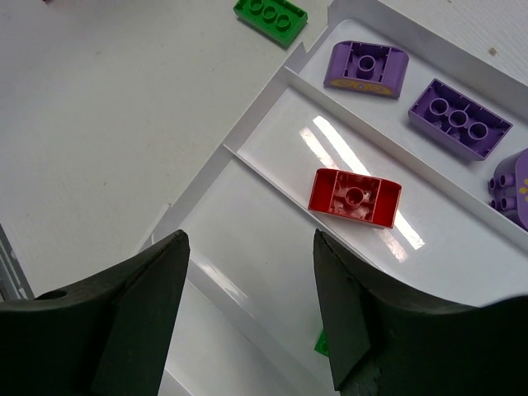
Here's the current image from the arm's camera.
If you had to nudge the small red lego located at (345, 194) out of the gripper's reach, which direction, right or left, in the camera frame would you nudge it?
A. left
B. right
B. right
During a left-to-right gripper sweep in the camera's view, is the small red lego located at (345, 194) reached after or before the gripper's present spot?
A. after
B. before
A. after
